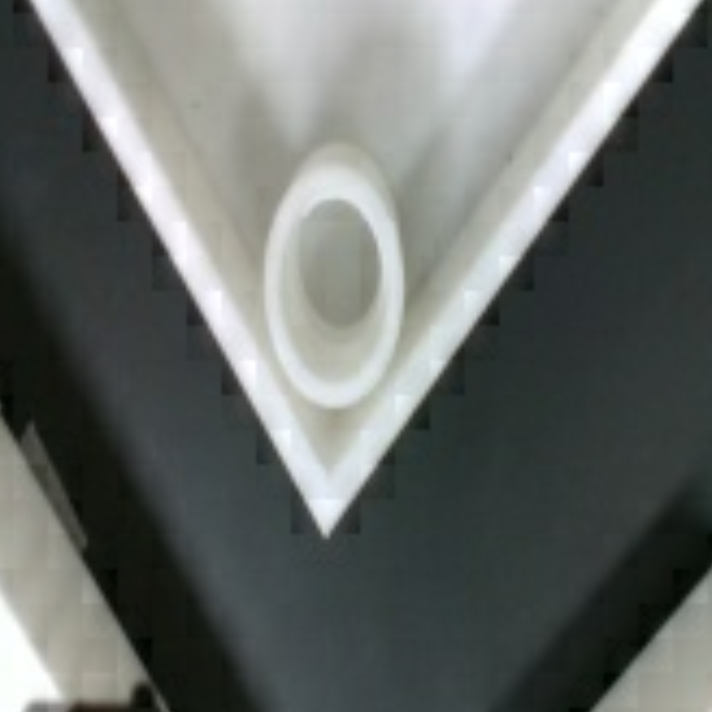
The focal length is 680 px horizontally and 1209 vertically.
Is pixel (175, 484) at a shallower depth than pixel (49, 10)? No
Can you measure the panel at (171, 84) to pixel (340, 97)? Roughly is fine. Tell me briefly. roughly 4 centimetres
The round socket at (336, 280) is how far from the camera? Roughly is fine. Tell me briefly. 19 centimetres from the camera.
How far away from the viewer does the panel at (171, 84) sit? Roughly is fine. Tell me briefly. About 18 centimetres from the camera.
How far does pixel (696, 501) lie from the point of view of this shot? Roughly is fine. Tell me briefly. 19 centimetres from the camera.
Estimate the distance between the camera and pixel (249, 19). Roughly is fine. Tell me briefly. Somewhere near 18 centimetres.
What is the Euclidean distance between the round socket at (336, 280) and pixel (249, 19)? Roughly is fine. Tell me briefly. ~4 centimetres
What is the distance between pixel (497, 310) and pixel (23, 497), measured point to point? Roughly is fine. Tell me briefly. Around 13 centimetres, point to point.
